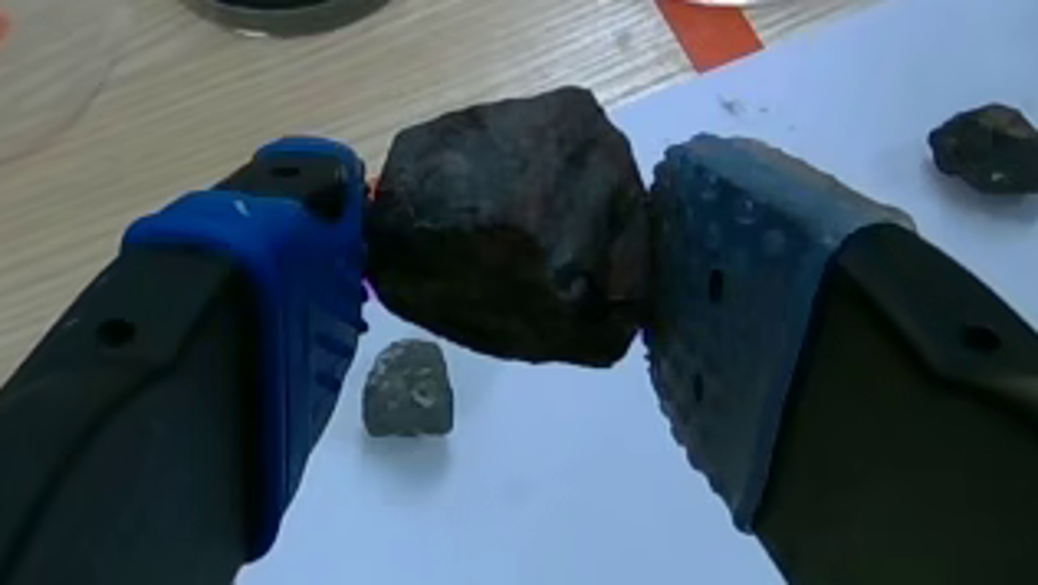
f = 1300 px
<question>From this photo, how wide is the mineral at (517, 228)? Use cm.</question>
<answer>3.2</answer>
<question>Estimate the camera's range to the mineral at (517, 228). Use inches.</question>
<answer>5.4</answer>
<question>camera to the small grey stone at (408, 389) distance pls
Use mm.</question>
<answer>294</answer>
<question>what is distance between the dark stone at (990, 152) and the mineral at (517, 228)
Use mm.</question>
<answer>218</answer>
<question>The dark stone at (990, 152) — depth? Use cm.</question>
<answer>31.1</answer>
